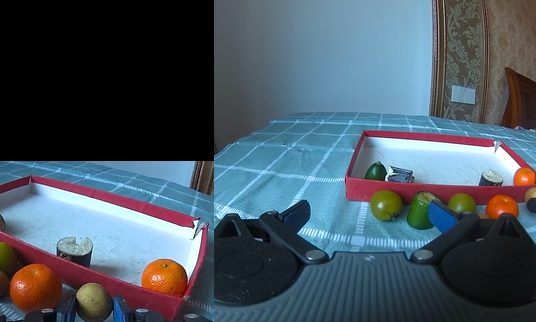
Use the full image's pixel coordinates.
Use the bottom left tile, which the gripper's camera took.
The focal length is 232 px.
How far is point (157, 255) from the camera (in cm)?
27.9
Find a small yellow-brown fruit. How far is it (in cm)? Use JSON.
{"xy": [94, 302], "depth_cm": 12.5}
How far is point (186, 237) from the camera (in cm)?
32.1
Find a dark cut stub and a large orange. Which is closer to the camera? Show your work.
Dark cut stub: pixel (74, 250), depth ≈ 21.1 cm
Large orange: pixel (36, 287), depth ≈ 17.0 cm
Compare the depths: 17.0 < 21.1
Closer: large orange
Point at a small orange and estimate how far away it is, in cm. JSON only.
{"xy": [164, 277], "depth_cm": 19.1}
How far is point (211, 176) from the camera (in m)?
0.748
